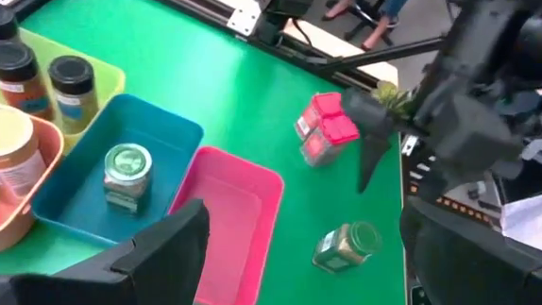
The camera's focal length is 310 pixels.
Question: Say the depth of the jar at column 347, row 247.
Answer: 38.0 cm.

